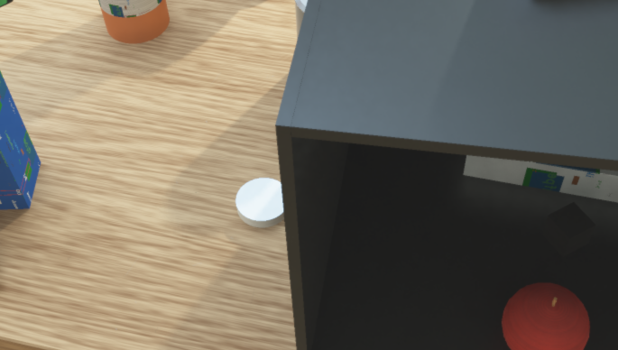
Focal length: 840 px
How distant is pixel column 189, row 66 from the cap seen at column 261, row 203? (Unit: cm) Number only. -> 22.6
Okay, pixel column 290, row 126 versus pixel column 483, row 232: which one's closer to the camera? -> pixel column 290, row 126
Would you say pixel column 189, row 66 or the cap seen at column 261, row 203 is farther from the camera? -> pixel column 189, row 66
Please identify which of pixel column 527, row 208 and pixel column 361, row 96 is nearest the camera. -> pixel column 361, row 96
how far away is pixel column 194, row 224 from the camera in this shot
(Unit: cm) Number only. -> 81.5
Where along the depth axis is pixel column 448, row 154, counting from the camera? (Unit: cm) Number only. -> 84.9
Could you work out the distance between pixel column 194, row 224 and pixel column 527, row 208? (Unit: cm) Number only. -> 32.2
